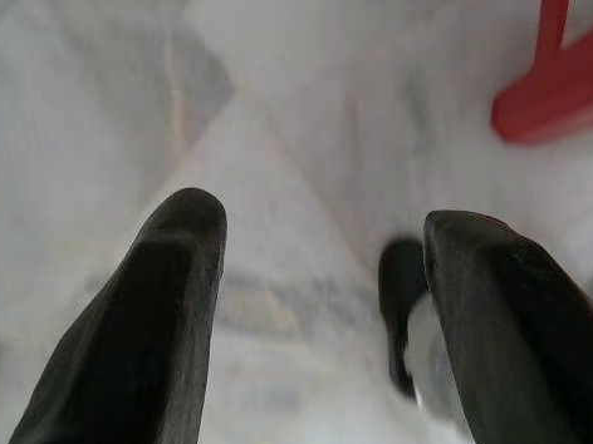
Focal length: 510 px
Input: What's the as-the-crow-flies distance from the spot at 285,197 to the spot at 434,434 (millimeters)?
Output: Just about 346 mm.
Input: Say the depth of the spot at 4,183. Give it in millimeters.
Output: Depth: 687 mm.
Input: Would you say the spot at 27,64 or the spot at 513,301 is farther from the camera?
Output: The spot at 27,64 is the more distant one.
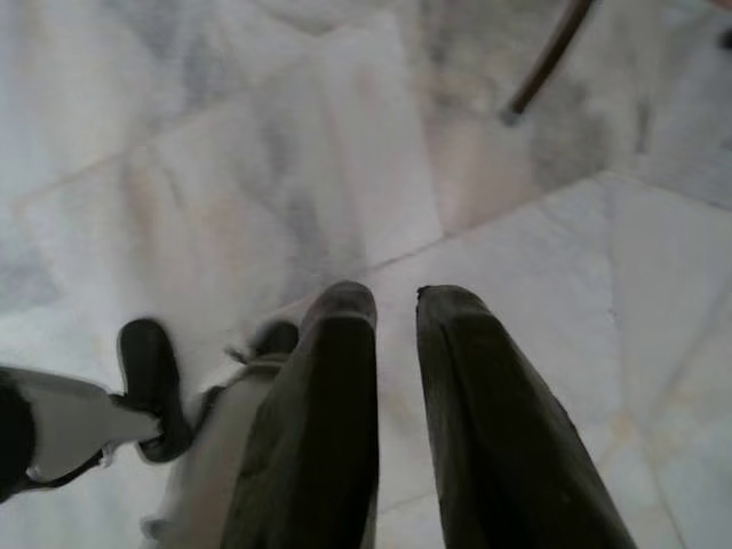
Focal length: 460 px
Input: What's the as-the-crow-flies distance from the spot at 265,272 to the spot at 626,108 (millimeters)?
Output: Just about 570 mm.
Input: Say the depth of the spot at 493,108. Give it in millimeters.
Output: Depth: 650 mm.
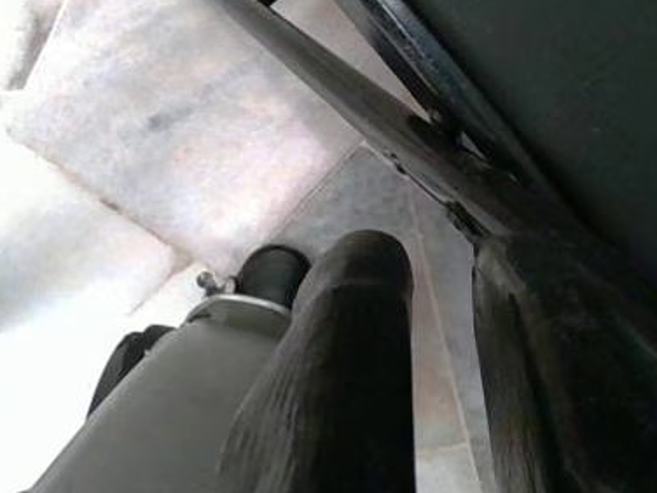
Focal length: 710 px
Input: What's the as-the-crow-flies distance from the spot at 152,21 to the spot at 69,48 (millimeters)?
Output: Just about 74 mm.
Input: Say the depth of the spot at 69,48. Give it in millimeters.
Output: Depth: 626 mm.
